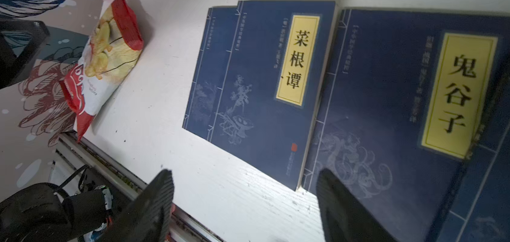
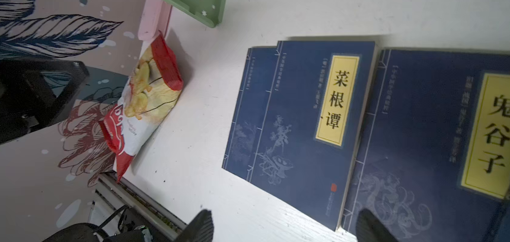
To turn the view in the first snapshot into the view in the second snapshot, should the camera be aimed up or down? Up.
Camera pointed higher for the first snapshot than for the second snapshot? No.
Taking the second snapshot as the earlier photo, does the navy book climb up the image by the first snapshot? Yes.
